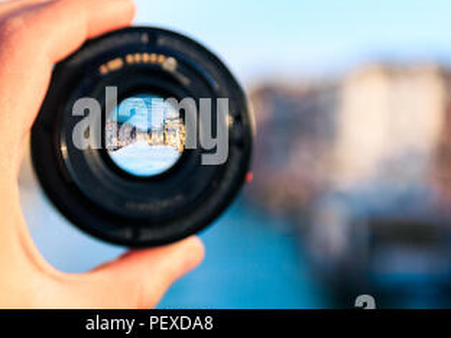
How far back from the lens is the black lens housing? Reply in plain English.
Maybe 208 millimetres.
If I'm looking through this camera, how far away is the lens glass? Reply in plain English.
It's about 202 millimetres away.
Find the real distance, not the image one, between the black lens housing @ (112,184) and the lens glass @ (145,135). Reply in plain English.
They're about 19 millimetres apart.
